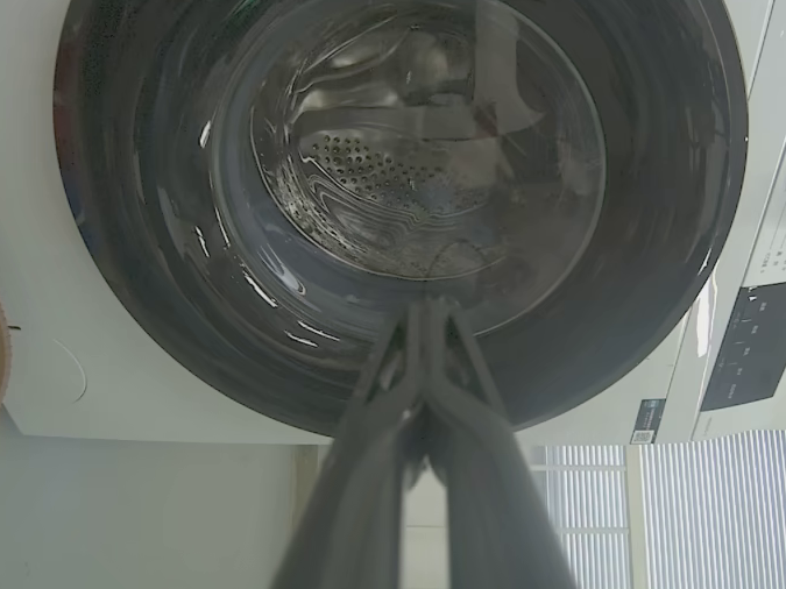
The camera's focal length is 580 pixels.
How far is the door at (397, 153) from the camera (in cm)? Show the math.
Real span ~ 49.6 cm
Endpoints: (58, 153), (744, 153)
Span in pixels = 744 - 58 = 686 px
Distance from the camera = focal length * real span / span in pixels = 580 * 49.6 / 686 = 41.9 cm
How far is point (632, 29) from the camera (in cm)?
37.8
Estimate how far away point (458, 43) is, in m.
0.433
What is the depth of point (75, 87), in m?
0.386
